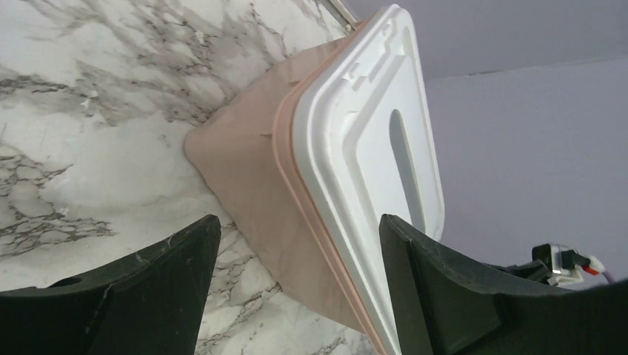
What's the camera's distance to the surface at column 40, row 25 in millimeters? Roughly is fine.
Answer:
Roughly 200 mm.
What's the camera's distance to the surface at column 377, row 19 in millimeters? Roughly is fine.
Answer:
Roughly 254 mm.
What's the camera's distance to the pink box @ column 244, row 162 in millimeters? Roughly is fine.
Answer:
Roughly 228 mm.
